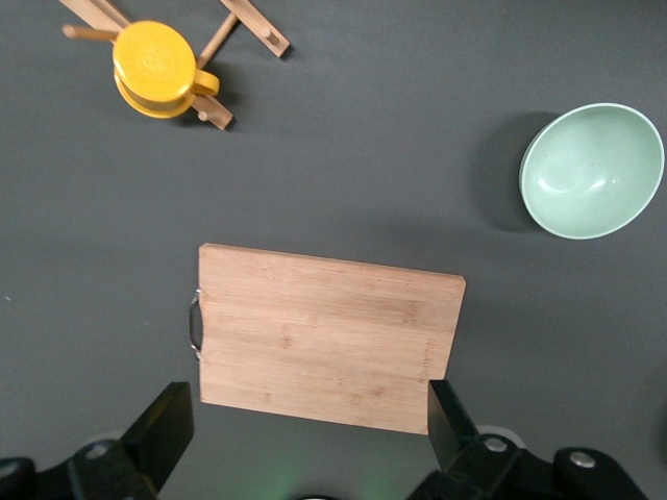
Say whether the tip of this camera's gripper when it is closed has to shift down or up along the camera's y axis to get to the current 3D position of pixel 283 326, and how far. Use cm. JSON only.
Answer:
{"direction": "down", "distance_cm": 3.2}

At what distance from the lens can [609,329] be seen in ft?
1.67

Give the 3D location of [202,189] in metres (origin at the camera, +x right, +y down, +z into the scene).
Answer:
(-0.163, -0.080, 0.491)

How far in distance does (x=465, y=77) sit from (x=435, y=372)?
0.36m

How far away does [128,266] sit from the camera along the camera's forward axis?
532 millimetres

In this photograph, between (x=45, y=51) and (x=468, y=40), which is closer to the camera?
(x=468, y=40)

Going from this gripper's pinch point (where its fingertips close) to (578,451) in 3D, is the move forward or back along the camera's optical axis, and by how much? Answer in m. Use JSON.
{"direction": "back", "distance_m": 0.067}

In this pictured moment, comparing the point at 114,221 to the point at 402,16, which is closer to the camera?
the point at 402,16

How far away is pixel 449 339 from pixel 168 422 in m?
0.44

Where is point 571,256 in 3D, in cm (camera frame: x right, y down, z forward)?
(28.2, 0.3, 48.2)

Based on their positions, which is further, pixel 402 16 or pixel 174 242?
pixel 174 242

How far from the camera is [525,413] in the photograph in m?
0.56

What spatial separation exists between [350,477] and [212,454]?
218 mm

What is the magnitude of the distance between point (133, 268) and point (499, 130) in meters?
0.48

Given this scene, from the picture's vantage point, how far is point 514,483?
0.10 meters

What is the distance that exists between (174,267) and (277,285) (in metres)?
0.14

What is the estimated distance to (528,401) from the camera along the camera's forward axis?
55.0cm

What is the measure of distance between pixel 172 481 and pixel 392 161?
0.61 metres

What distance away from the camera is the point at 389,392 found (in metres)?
0.55

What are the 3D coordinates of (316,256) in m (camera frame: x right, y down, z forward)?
(-0.025, 0.003, 0.507)

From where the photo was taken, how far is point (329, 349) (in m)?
0.54

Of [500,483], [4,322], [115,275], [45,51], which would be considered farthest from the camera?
[4,322]

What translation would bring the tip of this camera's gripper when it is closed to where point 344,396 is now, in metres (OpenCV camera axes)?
(0.021, 0.134, 0.394)

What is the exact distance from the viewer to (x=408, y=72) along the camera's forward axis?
43.2 cm

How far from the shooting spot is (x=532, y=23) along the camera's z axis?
1.341 feet

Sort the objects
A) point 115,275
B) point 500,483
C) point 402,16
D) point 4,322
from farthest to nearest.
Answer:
point 4,322, point 115,275, point 402,16, point 500,483

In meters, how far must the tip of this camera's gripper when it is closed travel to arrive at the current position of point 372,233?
0.34
